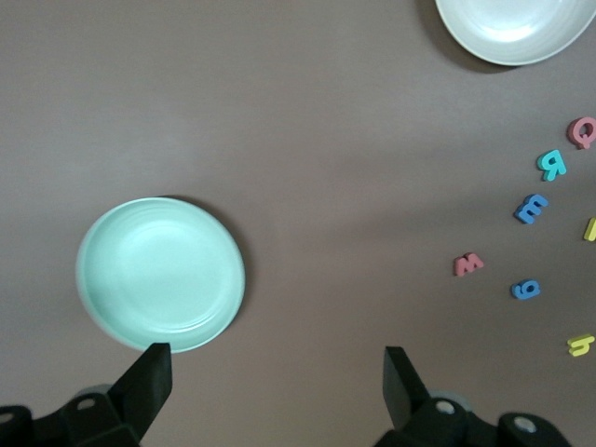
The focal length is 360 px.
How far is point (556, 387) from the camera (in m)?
0.527
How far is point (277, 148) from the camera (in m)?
0.444
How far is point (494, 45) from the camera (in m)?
0.423
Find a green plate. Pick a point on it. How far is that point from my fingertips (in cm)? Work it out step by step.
Where the fingertips would meet: at (278, 363), depth ≈ 16.4 cm
Green plate: at (160, 267), depth ≈ 46.1 cm
Forward = object depth − fingertip depth = 46.1 − 16.4 = 29.7 cm
Right of the fingertips ≈ -16.9 cm
Down from the fingertips ≈ -1.1 cm
Straight-line distance = √(forward² + right² + down²) = √(29.7² + (-16.9)² + (-1.1)²) = 34.2 cm
